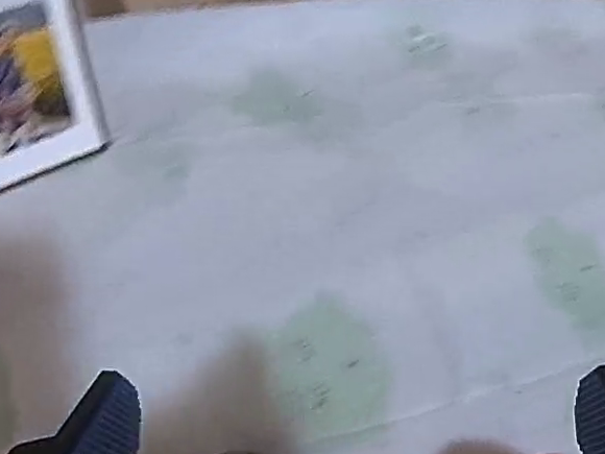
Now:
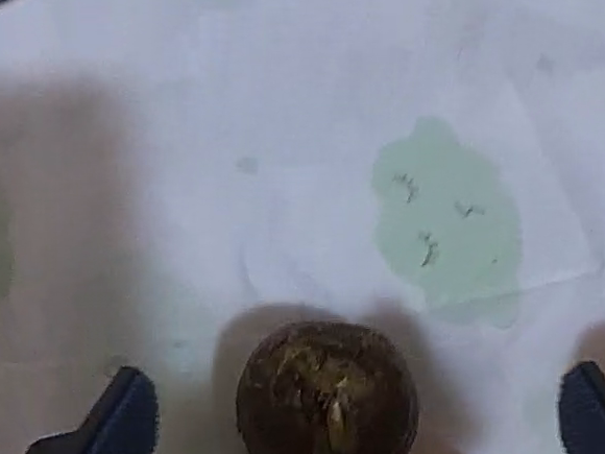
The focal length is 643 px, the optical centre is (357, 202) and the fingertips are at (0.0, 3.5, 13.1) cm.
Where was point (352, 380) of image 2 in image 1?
out of view
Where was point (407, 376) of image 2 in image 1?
out of view
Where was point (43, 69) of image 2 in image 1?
[21, 256]
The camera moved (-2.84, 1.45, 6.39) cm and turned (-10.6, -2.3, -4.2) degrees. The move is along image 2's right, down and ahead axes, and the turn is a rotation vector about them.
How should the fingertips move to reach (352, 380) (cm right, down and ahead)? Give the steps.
Match in image 1: out of view, so can't triangulate
Estimated depth ~ 13.1 cm
Right of the camera = (x - centre x) * depth / focal length = (352 - 357) * 13.1 / 643 = -0.1 cm
Down from the camera = (y - centre y) * depth / focal length = (380 - 202) * 13.1 / 643 = 3.6 cm
From the fingertips = (right, down, depth) - fingertips = (-0.1, 3.6, 13.1) - (0.0, 3.5, 13.1) = (-0.1, 0.1, 0.0) cm
Would closing now pinch that exact spot? yes
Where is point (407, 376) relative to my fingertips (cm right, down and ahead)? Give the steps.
Match in image 1: out of view, so can't triangulate
Estimated depth ~ 14.0 cm
Right of the camera = (x - centre x) * depth / focal length = (407 - 357) * 14.0 / 643 = 1.1 cm
Down from the camera = (y - centre y) * depth / focal length = (376 - 202) * 14.0 / 643 = 3.8 cm
From the fingertips = (right, down, depth) - fingertips = (1.1, 3.8, 14.0) - (0.0, 3.5, 13.1) = (1.1, 0.3, 0.9) cm
Would closing now pinch that exact spot? maybe
